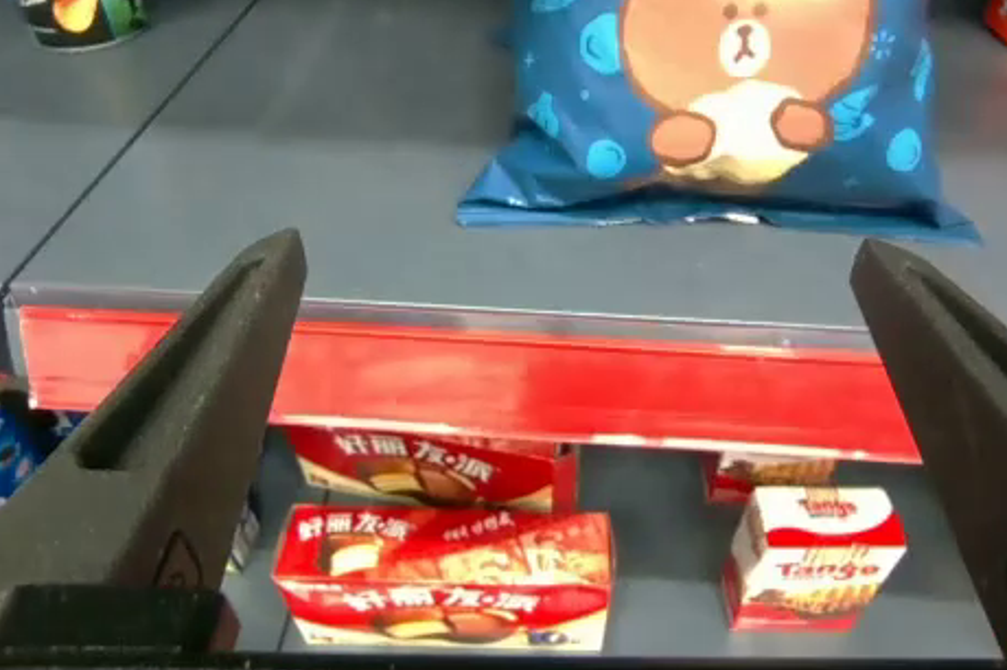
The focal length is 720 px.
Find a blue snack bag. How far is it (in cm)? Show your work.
Position in the image: (714, 62)
Edge pixels: (513, 50), (931, 63)
Size in pixels = √((931 - 513)² + (63 - 50)²) = 418 px
Real size ≈ 16.0 cm
Distance from the camera = focal length · real size / size in pixels = 720 · 16.0 / 418 = 27.6 cm
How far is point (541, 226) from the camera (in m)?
0.298
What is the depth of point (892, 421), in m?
0.255
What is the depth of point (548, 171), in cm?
28.1
